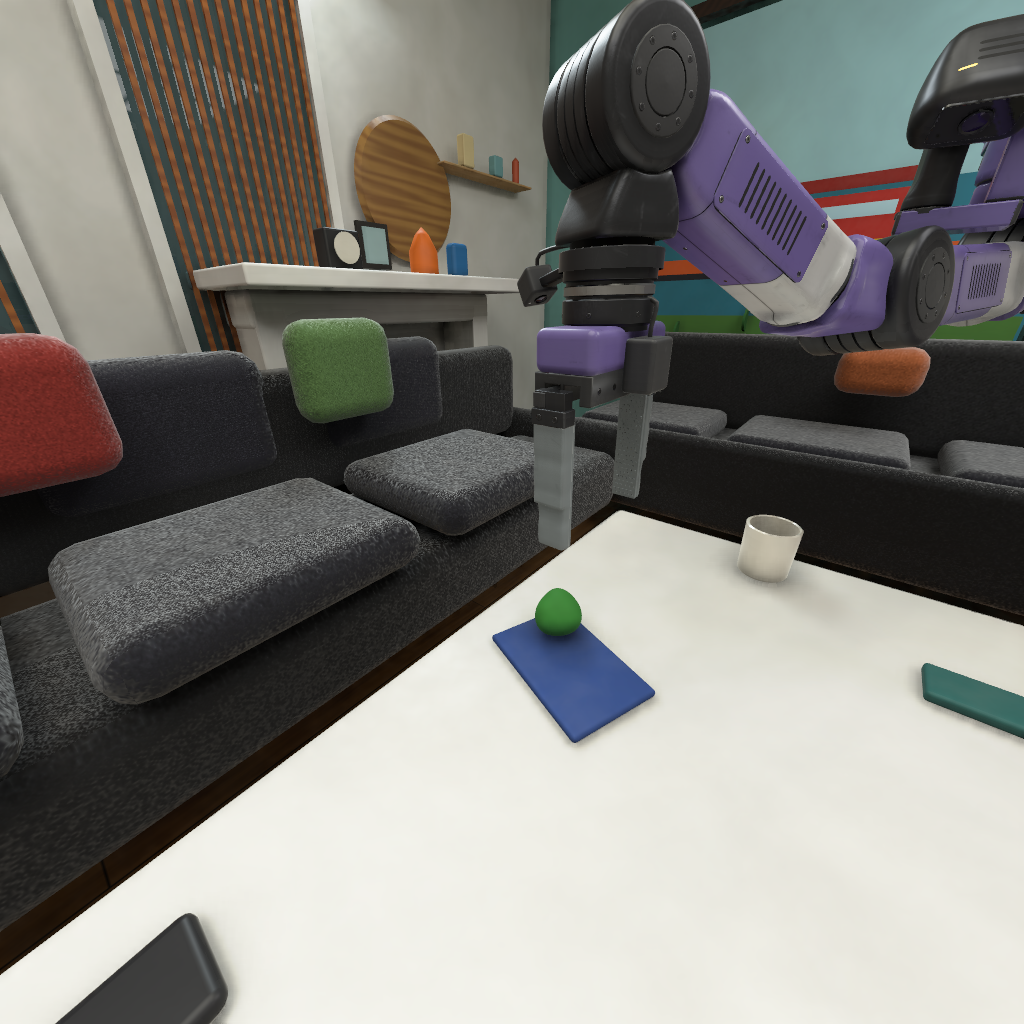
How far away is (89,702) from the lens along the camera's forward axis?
29.24 inches

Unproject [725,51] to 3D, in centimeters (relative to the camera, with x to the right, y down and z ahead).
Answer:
(99.5, -214.5, 197.2)

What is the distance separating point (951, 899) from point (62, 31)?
2.35 metres

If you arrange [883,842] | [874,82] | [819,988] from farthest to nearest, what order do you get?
[874,82] → [883,842] → [819,988]

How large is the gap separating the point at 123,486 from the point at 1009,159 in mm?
1663

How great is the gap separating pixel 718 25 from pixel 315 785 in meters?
3.15

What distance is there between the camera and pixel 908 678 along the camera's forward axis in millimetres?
422

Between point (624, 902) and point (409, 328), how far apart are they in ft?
7.93

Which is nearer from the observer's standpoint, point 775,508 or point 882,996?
point 882,996

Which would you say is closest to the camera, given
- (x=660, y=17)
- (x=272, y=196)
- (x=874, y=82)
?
(x=660, y=17)

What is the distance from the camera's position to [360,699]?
4.408 ft

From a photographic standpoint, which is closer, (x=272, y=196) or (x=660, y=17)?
(x=660, y=17)

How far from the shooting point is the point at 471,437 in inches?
66.25

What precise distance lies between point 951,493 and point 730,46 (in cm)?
221.0

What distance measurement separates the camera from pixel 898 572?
153.5cm

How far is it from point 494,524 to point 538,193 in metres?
2.50

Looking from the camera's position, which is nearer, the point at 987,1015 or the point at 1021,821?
the point at 987,1015

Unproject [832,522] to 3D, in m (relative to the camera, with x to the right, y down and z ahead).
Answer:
(1.219, 0.040, 1.610)

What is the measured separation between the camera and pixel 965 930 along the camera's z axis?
25.3 centimetres

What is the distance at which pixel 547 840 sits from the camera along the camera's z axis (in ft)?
0.98

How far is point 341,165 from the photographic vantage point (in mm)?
1791

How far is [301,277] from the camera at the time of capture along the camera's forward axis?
1344 mm

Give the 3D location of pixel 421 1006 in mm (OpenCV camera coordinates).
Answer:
(-49, 266, 227)
